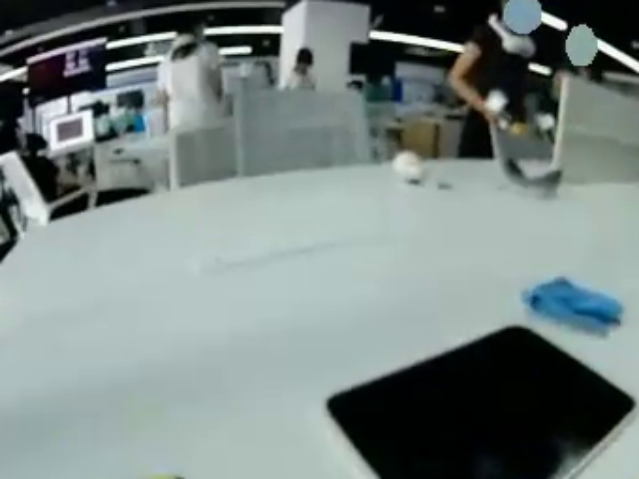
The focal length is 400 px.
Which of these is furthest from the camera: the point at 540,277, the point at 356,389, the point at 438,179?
the point at 438,179

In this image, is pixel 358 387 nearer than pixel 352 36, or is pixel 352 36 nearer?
pixel 358 387

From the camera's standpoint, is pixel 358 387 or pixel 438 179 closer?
pixel 358 387

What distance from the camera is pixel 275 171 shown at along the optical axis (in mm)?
1218

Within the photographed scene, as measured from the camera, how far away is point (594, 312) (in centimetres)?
36.7

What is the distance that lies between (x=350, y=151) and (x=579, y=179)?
79.2cm

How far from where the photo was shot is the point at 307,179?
1085 millimetres

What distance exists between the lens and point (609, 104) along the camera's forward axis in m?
1.105

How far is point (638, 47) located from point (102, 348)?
20.473 feet

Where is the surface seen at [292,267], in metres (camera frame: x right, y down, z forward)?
(-0.037, 0.037, 0.543)

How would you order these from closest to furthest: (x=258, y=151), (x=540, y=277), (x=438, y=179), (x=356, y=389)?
(x=356, y=389)
(x=540, y=277)
(x=438, y=179)
(x=258, y=151)

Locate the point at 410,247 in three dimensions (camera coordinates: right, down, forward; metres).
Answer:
(0.137, 0.010, 0.595)

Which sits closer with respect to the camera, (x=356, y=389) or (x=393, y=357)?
(x=356, y=389)

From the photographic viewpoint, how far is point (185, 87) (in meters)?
2.276

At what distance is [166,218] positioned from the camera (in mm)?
815

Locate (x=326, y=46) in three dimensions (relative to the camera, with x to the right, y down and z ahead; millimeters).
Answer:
(-27, -2655, 5045)

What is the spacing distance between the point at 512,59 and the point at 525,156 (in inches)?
22.92

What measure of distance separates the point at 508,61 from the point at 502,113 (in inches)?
12.62

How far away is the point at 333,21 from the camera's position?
4976 millimetres

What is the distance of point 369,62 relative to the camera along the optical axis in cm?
424.0

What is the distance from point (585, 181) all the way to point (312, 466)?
1.373m

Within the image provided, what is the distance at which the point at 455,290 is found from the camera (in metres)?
0.461

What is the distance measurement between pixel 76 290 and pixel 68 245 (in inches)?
10.83
